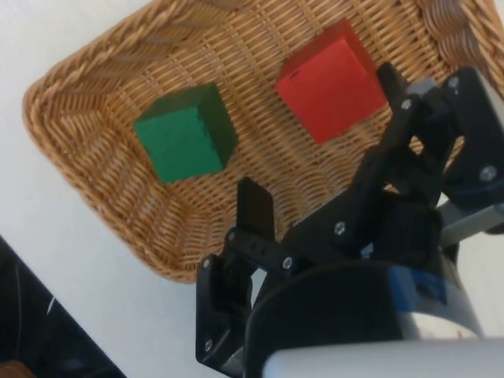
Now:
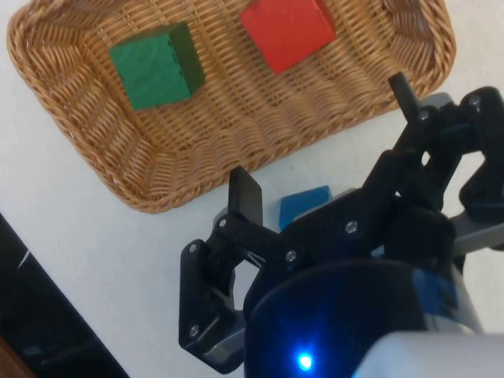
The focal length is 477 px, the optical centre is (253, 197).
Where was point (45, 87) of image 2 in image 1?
[67, 162]
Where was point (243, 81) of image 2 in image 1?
[280, 140]
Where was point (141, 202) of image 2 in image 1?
[174, 272]
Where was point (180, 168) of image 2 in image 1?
[214, 231]
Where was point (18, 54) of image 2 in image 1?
[36, 131]
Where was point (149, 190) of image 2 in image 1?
[182, 259]
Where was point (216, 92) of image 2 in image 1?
[251, 152]
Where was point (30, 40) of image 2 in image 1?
[48, 113]
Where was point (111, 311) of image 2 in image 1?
[148, 363]
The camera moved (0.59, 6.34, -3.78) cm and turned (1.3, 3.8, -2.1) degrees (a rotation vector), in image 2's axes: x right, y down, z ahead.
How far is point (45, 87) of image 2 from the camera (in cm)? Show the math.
Match in image 1: (67, 162)
Lens distortion: small
Corrected for the turn = (67, 162) rotated by (-1.3, -3.8, 2.1) degrees = (31, 164)
Shift in y = 164 - 87 = 77 px
Pixels from centre = 164 - 197 = -33 px
Depth = (focal length * move down - pixels from centre * move ahead) / shift = (477 * 6.34 - (-33) * (-3.78)) / 77 = (3024.18 - 124.74) / 77 = 2899.44 / 77 = 37.7 cm
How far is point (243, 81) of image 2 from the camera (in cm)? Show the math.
Match in image 1: (280, 140)
Lens distortion: small
Corrected for the turn = (280, 140) rotated by (-1.3, -3.8, 2.1) degrees = (250, 151)
Shift in y = 151 - 81 = 70 px
Pixels from centre = 151 - 197 = -46 px
Depth = (focal length * move down - pixels from centre * move ahead) / shift = (477 * 6.34 - (-46) * (-3.78)) / 70 = (3024.18 - 173.88) / 70 = 2850.3 / 70 = 40.7 cm
